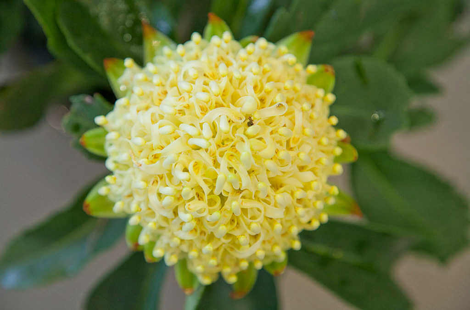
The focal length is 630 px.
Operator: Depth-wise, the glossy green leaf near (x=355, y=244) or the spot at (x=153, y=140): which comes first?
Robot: spot at (x=153, y=140)
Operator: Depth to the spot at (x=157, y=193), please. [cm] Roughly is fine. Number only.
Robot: 20
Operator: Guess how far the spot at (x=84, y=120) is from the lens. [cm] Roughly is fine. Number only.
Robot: 24
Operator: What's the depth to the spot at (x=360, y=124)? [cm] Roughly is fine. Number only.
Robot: 26
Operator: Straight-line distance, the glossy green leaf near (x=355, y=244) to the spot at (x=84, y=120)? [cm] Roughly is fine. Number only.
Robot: 13
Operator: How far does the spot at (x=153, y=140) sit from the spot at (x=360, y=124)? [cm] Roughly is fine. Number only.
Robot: 10
